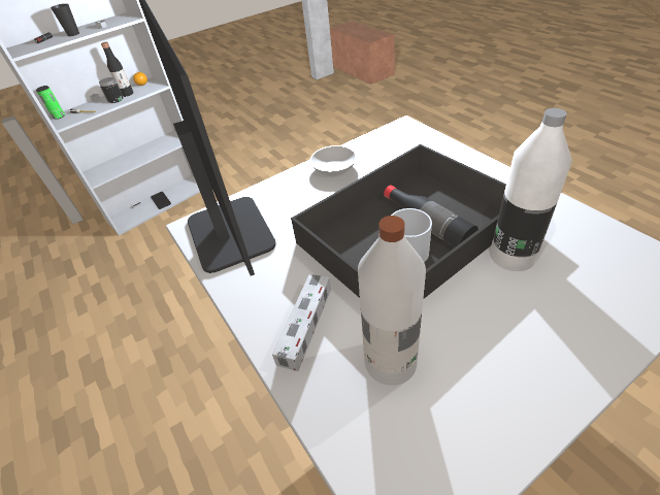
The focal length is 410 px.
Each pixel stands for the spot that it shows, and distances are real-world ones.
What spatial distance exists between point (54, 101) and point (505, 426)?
2.094m

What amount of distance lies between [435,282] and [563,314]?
0.226m

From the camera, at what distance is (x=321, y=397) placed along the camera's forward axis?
669 millimetres

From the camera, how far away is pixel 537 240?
2.492ft

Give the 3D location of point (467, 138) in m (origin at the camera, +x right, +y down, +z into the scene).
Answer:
(0.841, -0.665, 2.528)

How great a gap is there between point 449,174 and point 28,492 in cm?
160.0

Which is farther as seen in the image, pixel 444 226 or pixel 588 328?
pixel 444 226

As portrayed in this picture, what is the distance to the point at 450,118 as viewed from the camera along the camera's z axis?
8.943 feet

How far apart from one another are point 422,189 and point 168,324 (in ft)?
4.082

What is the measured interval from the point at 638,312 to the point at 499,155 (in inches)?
71.78

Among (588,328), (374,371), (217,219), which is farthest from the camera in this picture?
(217,219)

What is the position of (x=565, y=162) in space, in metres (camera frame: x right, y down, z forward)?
(0.371, -0.134, 0.652)

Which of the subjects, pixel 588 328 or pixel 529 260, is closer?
pixel 588 328

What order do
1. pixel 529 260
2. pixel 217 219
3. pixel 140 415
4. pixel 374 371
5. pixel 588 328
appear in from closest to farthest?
pixel 374 371, pixel 588 328, pixel 529 260, pixel 217 219, pixel 140 415

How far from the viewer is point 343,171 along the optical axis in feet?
3.530

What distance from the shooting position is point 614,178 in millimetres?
2124

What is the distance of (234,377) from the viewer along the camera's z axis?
1.530 m

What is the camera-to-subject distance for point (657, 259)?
80.1 centimetres

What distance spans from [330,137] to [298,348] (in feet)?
7.184

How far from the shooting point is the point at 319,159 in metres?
1.140

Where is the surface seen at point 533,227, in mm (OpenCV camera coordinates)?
(360, -36, 732)

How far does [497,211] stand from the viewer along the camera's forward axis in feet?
3.077
